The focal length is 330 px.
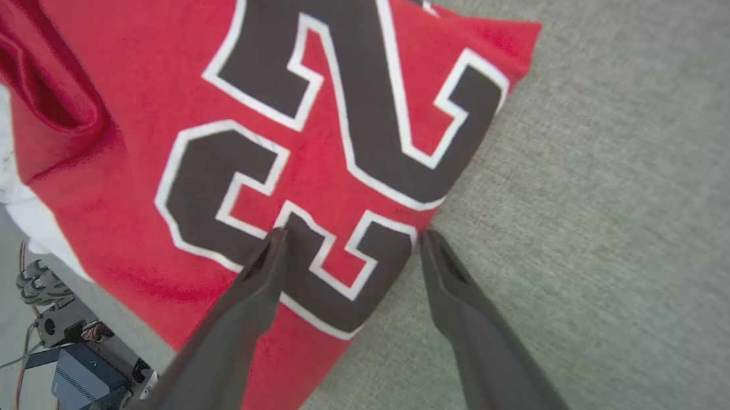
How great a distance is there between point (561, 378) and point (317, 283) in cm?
8.3

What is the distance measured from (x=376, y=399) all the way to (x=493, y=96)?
0.11 metres

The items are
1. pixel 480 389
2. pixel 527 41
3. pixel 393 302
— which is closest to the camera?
pixel 480 389

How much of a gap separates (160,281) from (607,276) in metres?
0.16

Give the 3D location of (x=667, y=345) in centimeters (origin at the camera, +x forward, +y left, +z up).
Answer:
(9.7, -8.9, -4.1)

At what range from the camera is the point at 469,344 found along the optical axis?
0.07 m

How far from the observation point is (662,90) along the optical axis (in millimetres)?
93

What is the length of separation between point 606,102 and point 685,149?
0.081 feet

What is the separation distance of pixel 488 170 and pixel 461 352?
5.6cm

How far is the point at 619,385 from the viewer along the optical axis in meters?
0.10

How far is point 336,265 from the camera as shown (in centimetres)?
10.6

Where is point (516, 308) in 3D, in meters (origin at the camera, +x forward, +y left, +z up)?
(0.106, -0.048, -0.033)

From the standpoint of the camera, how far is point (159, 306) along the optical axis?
0.408ft

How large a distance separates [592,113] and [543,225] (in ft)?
0.12

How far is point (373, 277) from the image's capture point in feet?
0.35

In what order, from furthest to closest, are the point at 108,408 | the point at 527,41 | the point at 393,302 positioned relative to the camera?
the point at 108,408
the point at 393,302
the point at 527,41

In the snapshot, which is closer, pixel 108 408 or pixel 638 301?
pixel 638 301

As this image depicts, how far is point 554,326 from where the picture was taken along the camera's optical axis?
10.4 cm

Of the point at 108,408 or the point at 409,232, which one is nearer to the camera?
the point at 409,232

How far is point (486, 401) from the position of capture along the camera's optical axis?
0.06m

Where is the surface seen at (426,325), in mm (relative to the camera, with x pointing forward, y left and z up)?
(114, -21, -42)

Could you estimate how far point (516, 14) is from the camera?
10.1 centimetres

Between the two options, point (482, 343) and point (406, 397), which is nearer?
point (482, 343)
